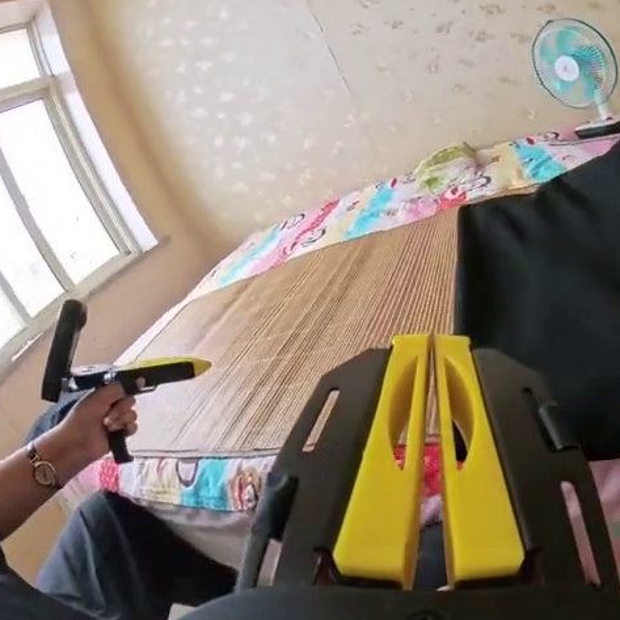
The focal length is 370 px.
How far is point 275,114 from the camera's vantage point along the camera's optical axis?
1730 mm

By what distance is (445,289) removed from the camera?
1.981 feet

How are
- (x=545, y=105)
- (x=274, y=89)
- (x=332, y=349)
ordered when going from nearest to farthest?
1. (x=332, y=349)
2. (x=545, y=105)
3. (x=274, y=89)

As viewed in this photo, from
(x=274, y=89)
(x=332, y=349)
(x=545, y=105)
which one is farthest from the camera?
(x=274, y=89)

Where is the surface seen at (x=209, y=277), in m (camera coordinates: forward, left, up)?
(1.800, 0.493, 0.160)

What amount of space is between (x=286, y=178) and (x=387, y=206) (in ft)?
2.556

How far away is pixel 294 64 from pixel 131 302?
1.394 meters

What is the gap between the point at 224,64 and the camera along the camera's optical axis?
1.690m

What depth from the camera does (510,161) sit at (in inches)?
43.76

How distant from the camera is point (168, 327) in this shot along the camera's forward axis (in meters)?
1.424

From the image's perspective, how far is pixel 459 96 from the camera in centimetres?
134.4

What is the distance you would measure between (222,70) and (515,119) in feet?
4.748

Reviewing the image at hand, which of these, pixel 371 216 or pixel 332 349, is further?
pixel 371 216

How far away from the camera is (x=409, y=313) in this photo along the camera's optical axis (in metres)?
0.596

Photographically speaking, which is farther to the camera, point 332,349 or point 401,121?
point 401,121

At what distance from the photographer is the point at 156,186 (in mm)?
2165

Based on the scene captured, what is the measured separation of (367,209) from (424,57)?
72.9cm

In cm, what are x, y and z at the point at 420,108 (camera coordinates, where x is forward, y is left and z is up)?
(144.0, -42.4, 89.7)

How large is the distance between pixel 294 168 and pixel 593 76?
1.405 meters

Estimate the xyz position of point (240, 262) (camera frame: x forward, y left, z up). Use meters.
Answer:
(1.681, 0.317, 0.211)

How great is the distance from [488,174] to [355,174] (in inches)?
30.10

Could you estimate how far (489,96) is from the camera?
1.286m
